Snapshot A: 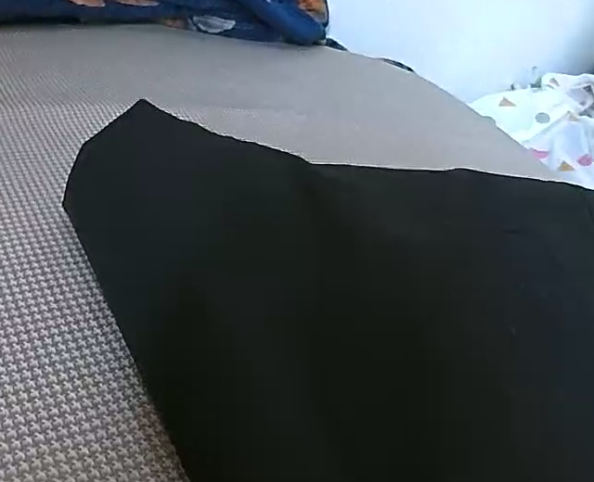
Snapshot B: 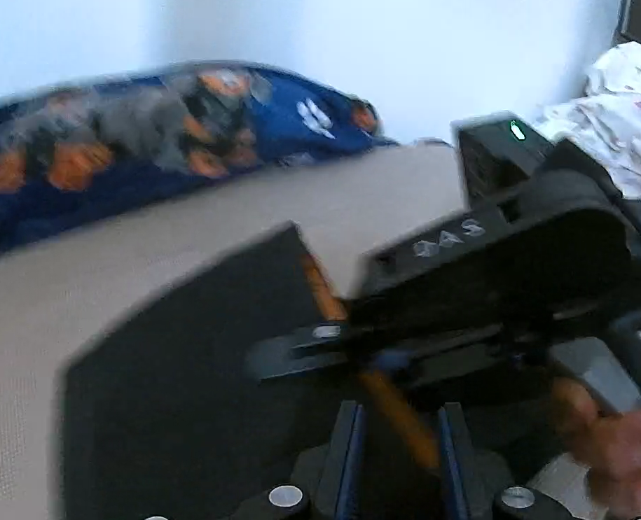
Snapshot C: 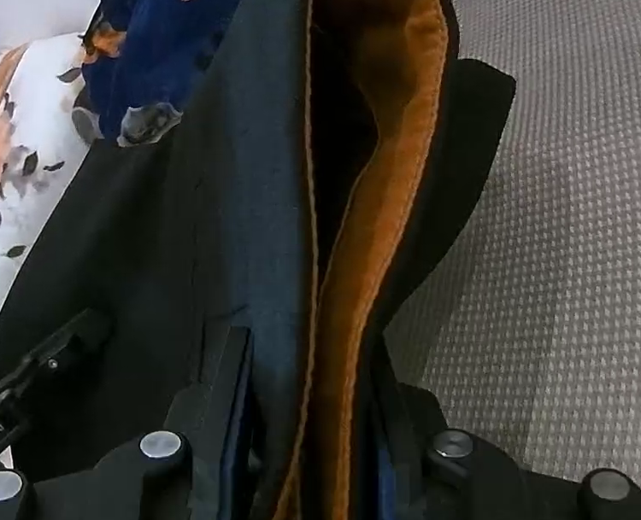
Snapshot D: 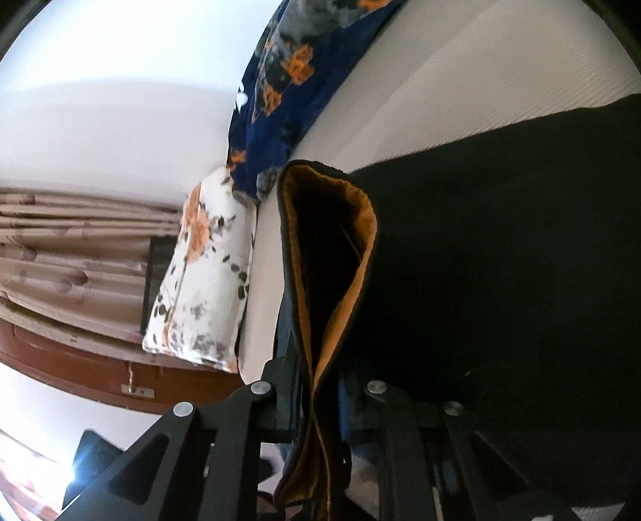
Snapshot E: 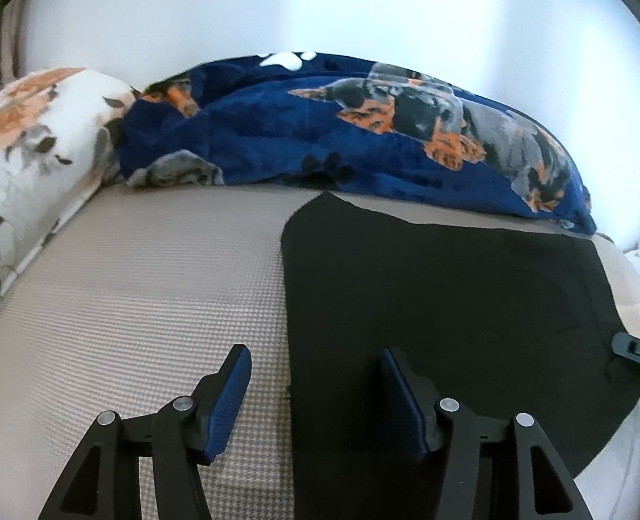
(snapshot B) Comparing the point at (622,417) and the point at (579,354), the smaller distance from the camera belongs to the point at (622,417).
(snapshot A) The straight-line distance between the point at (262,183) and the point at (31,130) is 124 millimeters.
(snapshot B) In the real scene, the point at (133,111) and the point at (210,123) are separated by 104 millimeters, point to point.
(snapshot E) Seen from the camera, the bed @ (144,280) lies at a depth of 180 millimeters.
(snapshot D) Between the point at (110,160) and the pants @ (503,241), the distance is 1125 millimeters.
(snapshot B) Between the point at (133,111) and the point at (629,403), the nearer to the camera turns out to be the point at (629,403).
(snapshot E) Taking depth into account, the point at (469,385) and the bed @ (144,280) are 230 millimeters apart.
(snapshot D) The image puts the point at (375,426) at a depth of 62 millimeters.
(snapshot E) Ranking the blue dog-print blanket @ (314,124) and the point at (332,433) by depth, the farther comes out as the blue dog-print blanket @ (314,124).
